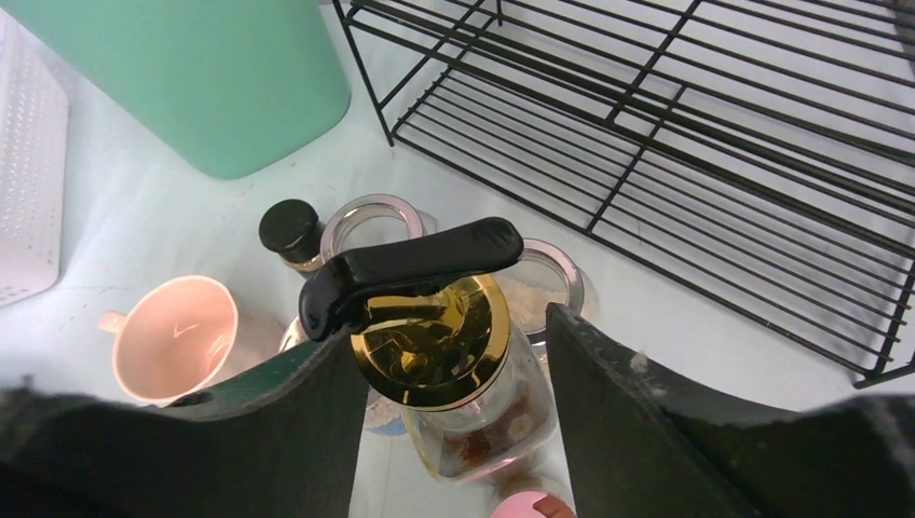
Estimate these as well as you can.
- If you edit the photo so the oil bottle at 432,345 and the pink mug trade places, would the oil bottle at 432,345 then be on the left or right of the pink mug?
A: right B: left
- B
- Moving the pink mug and the oil bottle at 432,345 only sideways so that one eclipses the other as seen from the camera, which gets eclipsed, the oil bottle at 432,345 or the pink mug?
A: the oil bottle B: the pink mug
- B
- To get the pink mug sharp after focusing on the oil bottle at 432,345, would the focus have to move farther out?
A: yes B: no
- A
- Would nudging the pink mug a little to the right in the camera's view make the gap between the pink mug and the gripper smaller or larger?
A: smaller B: larger
- A
